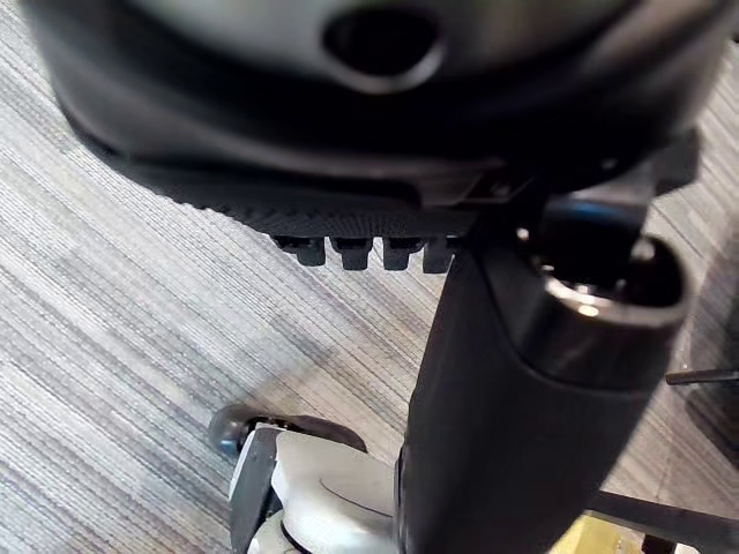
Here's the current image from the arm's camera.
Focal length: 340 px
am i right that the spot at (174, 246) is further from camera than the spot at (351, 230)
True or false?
true
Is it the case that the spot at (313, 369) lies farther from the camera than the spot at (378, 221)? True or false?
true
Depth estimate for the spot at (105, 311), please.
421 mm
